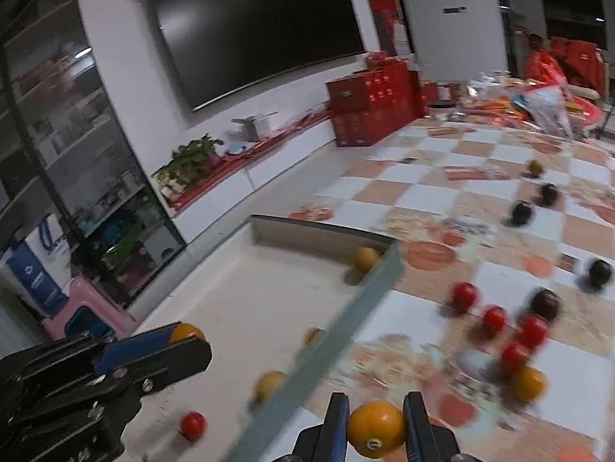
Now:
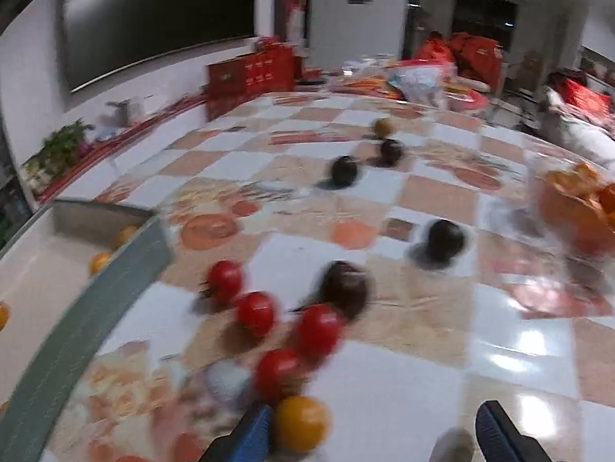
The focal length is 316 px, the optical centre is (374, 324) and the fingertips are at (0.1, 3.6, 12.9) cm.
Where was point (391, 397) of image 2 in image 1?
[574, 375]
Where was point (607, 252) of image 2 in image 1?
out of view
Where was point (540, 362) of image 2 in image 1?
out of view
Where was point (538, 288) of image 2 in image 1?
out of view
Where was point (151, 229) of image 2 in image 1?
[396, 252]
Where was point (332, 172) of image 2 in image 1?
[513, 212]
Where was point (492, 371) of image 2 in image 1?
out of view
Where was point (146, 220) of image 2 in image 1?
[388, 244]
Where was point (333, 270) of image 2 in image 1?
[541, 294]
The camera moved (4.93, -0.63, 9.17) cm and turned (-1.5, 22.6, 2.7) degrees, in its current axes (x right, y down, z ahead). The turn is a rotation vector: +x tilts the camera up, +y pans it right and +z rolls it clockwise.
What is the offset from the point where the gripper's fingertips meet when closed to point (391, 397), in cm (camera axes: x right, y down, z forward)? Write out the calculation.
In image 1: (574, 375)
Lens distortion: too large to triangulate
Estimated depth ~ 13.1 cm
Right of the camera = (x - centre x) * depth / focal length = (391 - 374) * 13.1 / 316 = 0.7 cm
Down from the camera = (y - centre y) * depth / focal length = (397 - 324) * 13.1 / 316 = 3.0 cm
Offset = (right, down, depth) - fingertips = (0.7, 3.0, 13.1) - (0.1, 3.6, 12.9) = (0.6, -0.6, 0.2) cm
If I closed now, would that point be between the fingertips? yes
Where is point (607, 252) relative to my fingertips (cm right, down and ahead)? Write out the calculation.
In image 1: out of view, so can't triangulate
Estimated depth ~ 17.5 cm
Right of the camera ~ 16.6 cm
Down from the camera ~ -5.1 cm
Offset = (right, down, depth) - fingertips = (16.6, -5.1, 17.5) - (0.1, 3.6, 12.9) = (16.5, -8.7, 4.6) cm
If I closed now, would that point be between the fingertips? no
